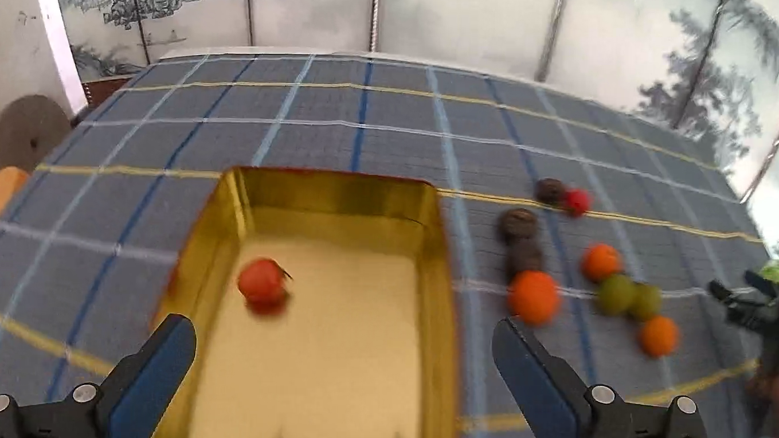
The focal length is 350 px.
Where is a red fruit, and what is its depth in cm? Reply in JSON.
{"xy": [259, 282], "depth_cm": 23.3}
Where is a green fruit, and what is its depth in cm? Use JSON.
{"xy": [616, 293], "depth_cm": 22.4}
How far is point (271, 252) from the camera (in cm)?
28.5
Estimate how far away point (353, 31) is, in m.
0.904
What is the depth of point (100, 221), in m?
0.299
